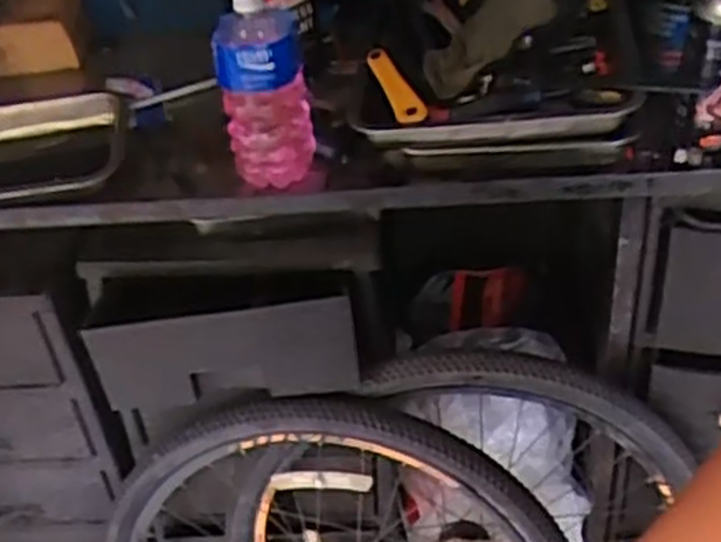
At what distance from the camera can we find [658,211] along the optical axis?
0.943m

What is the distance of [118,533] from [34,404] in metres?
0.205

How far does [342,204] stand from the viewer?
0.927 meters

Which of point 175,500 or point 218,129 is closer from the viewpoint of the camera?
point 218,129

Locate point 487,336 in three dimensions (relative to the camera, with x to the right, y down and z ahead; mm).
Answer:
(191, 97, 1375)

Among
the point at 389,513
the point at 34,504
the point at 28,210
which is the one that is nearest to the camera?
the point at 28,210

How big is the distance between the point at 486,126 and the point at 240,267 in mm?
341

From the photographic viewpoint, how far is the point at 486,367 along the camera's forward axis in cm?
106.9

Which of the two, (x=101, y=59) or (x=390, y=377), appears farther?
(x=101, y=59)

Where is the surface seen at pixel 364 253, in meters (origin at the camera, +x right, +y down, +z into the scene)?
(0.005, -0.020, 1.026)

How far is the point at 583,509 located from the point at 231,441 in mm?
513

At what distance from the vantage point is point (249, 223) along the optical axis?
3.398 feet

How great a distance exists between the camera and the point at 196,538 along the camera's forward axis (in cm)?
129.9

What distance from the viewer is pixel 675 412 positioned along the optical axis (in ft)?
3.640

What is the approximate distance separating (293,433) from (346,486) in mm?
99

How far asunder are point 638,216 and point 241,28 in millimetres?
454

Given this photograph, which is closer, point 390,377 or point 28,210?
point 28,210

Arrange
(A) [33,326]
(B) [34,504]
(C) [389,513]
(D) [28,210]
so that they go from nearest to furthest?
1. (D) [28,210]
2. (A) [33,326]
3. (C) [389,513]
4. (B) [34,504]

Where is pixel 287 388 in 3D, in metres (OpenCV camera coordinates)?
(-0.085, 0.137, 1.067)

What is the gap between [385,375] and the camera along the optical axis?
1079mm

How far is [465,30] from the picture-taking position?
94.8cm

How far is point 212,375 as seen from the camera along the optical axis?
105.9 cm

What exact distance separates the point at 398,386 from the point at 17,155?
1.800 ft
